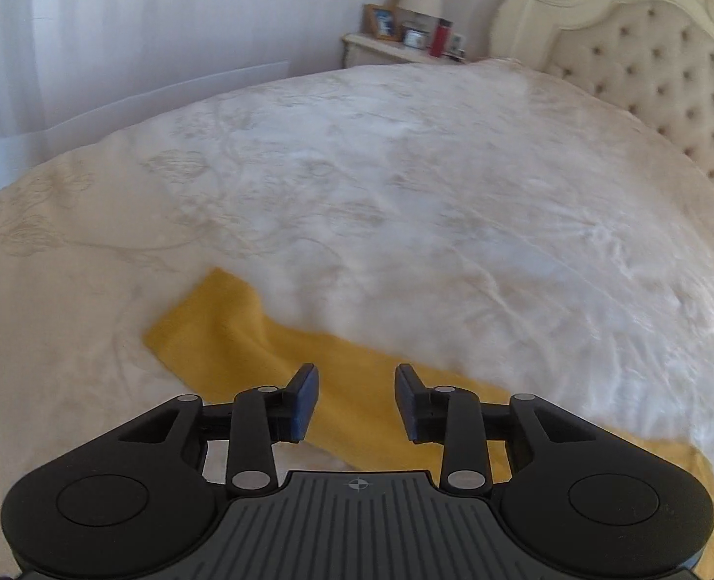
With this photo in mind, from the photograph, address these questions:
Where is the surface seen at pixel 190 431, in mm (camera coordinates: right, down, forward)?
(-40, 34, 77)

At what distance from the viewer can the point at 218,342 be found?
222 millimetres

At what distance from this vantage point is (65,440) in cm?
13.9

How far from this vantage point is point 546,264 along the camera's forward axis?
363mm

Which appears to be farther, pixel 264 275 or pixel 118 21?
pixel 118 21

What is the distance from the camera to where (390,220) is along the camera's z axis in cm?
35.3

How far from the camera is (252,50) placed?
1.059 m

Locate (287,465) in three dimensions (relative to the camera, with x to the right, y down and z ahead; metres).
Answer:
(-0.039, 0.099, 0.188)

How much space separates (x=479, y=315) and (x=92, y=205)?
344 millimetres

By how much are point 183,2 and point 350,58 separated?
0.857 meters

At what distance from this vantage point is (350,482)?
6.1 cm

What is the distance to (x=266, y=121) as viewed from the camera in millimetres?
384

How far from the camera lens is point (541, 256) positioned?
0.371m

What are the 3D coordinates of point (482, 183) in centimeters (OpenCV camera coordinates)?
(16.8, -14.3, 45.6)

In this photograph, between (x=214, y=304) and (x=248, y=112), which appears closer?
(x=214, y=304)

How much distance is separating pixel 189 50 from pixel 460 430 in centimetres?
123.0

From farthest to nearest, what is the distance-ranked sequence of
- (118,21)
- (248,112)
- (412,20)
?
1. (412,20)
2. (118,21)
3. (248,112)

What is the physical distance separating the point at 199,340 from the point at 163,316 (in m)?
0.032

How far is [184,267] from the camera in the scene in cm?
25.2

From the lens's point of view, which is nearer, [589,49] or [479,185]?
[479,185]

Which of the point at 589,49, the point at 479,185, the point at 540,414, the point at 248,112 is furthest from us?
the point at 589,49

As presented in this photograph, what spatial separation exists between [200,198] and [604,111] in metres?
1.346

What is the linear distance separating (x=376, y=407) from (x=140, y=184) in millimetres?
273
